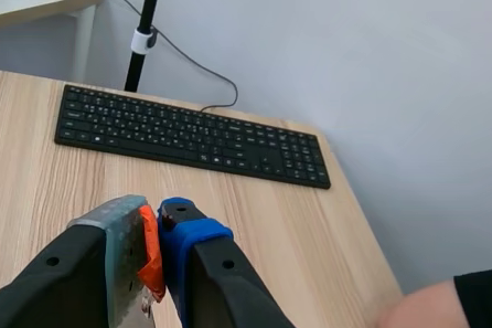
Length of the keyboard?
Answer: The real-world length of the keyboard comes to approximately 409 mm.
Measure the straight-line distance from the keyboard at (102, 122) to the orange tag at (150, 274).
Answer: The Euclidean distance from the keyboard at (102, 122) to the orange tag at (150, 274) measures 515 mm.
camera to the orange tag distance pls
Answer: The orange tag lies at roughly 117 mm from the camera.
